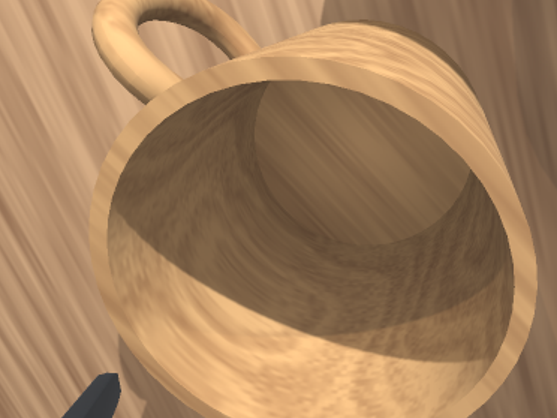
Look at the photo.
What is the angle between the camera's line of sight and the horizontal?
61°
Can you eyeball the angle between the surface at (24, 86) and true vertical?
90°
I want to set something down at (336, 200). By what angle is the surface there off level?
0°
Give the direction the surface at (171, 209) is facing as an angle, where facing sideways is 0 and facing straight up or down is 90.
2°
